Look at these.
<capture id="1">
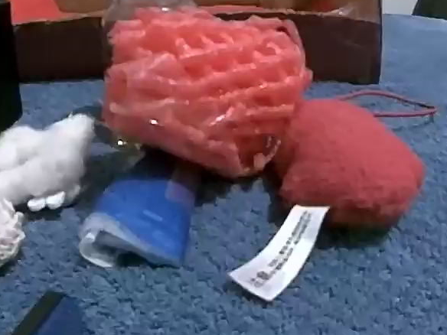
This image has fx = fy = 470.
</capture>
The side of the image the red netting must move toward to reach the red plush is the right.
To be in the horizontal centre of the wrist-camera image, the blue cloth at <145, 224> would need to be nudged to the right.
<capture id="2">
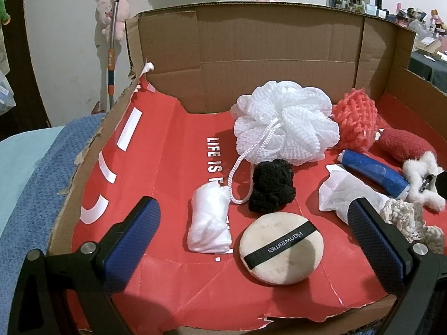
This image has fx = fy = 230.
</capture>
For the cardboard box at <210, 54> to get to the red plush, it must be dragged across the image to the right.
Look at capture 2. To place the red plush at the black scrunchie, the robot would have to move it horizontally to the left in the image.
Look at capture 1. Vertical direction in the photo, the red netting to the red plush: down.
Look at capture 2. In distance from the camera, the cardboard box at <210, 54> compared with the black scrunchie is farther.
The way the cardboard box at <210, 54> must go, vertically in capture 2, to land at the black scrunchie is down.
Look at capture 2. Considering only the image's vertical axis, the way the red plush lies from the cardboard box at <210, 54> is down.
